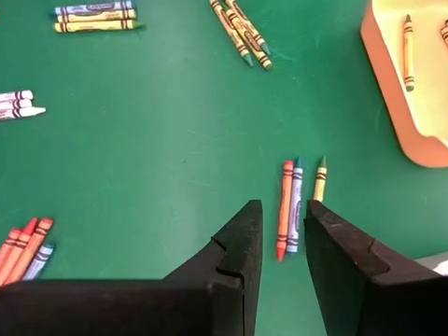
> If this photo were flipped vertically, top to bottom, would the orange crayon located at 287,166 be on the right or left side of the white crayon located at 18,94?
Right
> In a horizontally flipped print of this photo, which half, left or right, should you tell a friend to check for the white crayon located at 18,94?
Right
